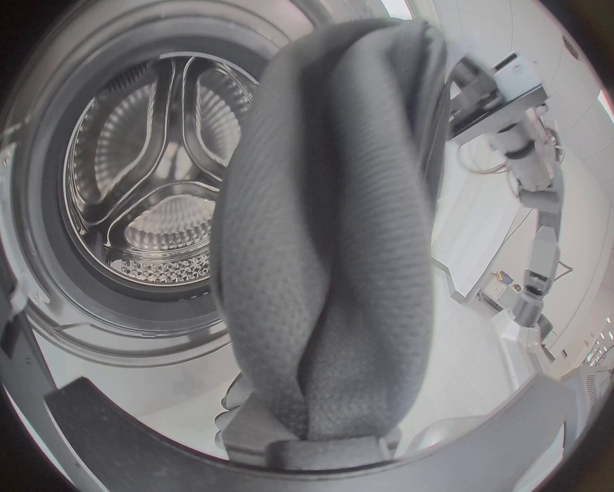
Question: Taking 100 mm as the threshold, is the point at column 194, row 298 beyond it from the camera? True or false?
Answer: true

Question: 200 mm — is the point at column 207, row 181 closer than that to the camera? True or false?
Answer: false

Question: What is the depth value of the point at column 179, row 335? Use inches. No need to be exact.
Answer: The point at column 179, row 335 sits about 7 in away.

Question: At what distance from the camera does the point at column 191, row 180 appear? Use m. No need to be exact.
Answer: The depth is 0.32 m.

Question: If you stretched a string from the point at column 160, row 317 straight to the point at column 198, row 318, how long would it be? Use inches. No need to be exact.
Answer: It comes to 2 in.

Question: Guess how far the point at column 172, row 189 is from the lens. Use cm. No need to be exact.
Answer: Looks like 30 cm.

